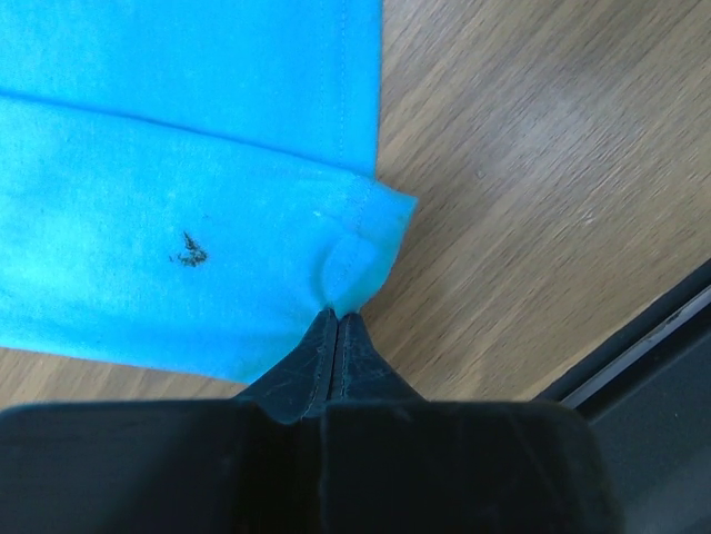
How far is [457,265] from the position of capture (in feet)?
0.477

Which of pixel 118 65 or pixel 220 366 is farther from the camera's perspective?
pixel 220 366

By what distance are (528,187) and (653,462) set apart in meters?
0.118

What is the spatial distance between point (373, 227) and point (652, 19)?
0.322 ft

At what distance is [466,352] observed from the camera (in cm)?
15.5

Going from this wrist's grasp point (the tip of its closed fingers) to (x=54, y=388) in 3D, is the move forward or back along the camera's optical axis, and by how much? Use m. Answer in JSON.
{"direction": "forward", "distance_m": 0.019}

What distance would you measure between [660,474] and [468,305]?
0.103 metres

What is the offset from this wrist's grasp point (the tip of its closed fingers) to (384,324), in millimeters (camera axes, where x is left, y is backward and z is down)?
(-15, -4, 2)

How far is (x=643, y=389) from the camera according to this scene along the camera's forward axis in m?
0.155

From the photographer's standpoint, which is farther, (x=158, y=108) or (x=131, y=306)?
(x=131, y=306)

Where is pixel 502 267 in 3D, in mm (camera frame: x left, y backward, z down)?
(-48, -145, -2)

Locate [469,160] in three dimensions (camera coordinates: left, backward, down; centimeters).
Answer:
(-3.5, -13.5, -3.5)

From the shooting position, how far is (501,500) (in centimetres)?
3.0

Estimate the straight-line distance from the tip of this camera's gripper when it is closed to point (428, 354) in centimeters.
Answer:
3.4

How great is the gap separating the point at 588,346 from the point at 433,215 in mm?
73

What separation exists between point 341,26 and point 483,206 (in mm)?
69

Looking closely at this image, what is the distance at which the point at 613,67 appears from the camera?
125mm

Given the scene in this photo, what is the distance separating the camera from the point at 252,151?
13.5 centimetres

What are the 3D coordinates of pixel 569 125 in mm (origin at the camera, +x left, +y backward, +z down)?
(-64, -131, -45)

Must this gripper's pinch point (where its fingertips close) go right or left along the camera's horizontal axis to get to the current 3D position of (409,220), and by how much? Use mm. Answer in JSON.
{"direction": "right", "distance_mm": 22}

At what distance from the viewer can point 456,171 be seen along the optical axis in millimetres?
136

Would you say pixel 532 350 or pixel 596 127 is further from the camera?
pixel 532 350

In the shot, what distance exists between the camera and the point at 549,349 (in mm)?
153

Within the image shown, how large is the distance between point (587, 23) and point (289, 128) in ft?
0.298

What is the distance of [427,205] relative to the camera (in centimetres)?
14.0
